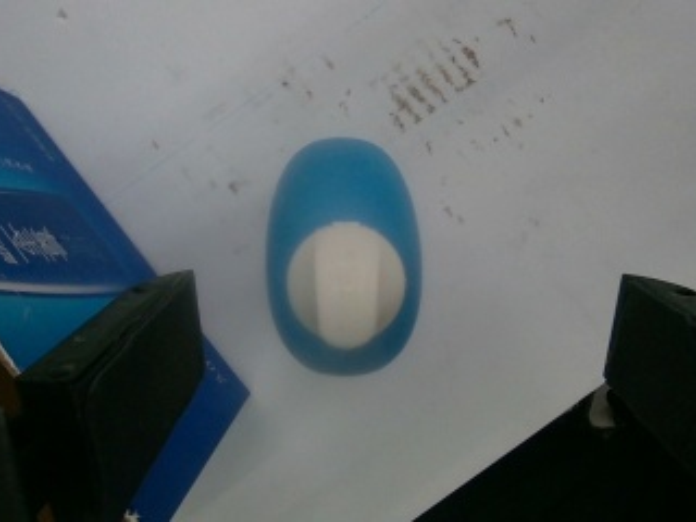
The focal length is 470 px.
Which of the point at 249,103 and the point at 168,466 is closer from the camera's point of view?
the point at 168,466

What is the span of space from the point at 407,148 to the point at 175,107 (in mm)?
156

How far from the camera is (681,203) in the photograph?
32.3 cm

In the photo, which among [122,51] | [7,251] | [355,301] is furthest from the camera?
[122,51]

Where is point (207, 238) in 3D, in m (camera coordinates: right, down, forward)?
(-0.093, -0.015, 0.316)

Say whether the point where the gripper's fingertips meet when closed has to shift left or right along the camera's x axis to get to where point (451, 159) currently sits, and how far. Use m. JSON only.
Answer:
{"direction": "right", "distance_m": 0.058}

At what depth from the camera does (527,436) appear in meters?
0.329

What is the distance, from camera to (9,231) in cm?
19.8

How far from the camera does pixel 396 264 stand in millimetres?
129

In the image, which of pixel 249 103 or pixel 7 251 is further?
pixel 249 103

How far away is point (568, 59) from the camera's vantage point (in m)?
0.317

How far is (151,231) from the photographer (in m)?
0.315

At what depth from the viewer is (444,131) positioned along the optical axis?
31.7 cm

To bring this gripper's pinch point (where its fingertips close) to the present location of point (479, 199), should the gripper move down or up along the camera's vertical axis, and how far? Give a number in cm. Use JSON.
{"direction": "up", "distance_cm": 5.0}

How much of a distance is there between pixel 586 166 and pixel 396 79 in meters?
0.143

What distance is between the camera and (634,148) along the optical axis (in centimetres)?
32.0

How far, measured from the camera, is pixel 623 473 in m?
0.424

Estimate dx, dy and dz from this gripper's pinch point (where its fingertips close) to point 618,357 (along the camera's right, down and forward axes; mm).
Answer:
(43, 12, -20)

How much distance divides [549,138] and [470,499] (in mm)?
314

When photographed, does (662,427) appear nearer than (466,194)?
Yes

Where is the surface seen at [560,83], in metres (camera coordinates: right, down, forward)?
(0.144, -0.121, 0.317)

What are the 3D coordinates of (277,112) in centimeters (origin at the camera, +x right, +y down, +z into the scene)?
(-4.7, -9.9, 31.4)

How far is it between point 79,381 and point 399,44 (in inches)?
12.07

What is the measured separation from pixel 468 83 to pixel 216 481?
0.321 m

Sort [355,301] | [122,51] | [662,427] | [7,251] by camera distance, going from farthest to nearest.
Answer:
[122,51], [7,251], [355,301], [662,427]

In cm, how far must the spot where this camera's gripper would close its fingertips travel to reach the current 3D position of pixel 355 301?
1.2

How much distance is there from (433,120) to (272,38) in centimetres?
12.0
